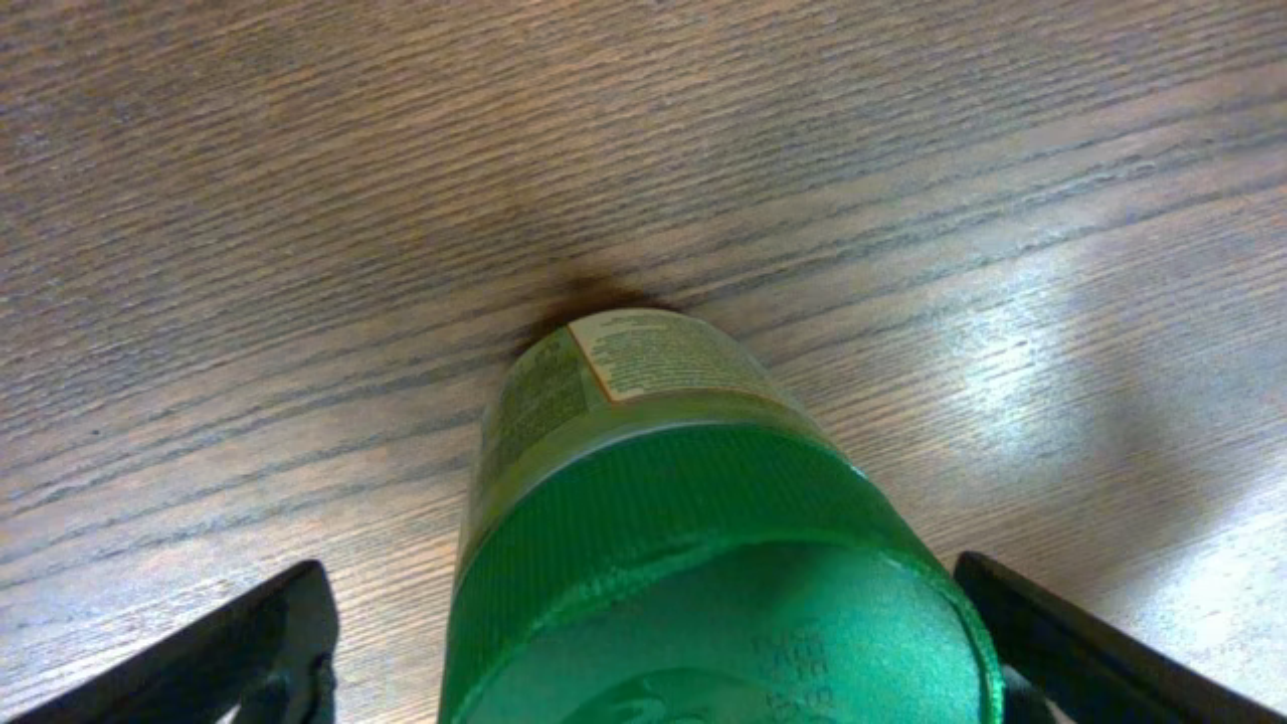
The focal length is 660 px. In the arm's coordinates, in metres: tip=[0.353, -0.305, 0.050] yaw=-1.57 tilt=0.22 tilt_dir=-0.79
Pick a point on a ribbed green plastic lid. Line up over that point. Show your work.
Ribbed green plastic lid: at (708, 586)
Going straight down, the gripper lands at: (603, 436)
Offset right in the image ~ 0.003 m
Offset up in the image ~ 0.022 m (measured in the arm's xy plane; from this camera angle, the point appears below the landing spot)
Image right, in the arm's axes = (cos(yaw), sin(yaw)) = (cos(-1.57), sin(-1.57)) = (0.001, -1.000)
Image up, in the arm's axes = (-sin(yaw), cos(yaw)) = (1.000, 0.001)
Move = offset right * image right + offset up * image up = 0.003 * (0.001, -1.000) + 0.022 * (1.000, 0.001) = (0.022, -0.003) m
Target = tip + move = (0.353, -0.305) + (0.022, -0.003) = (0.375, -0.308) m
Distance to move = sqrt(0.022**2 + (-0.003)**2) = 0.022 m
Lined up before the move (within 0.02 m)? 0.022 >= 0.02, so no
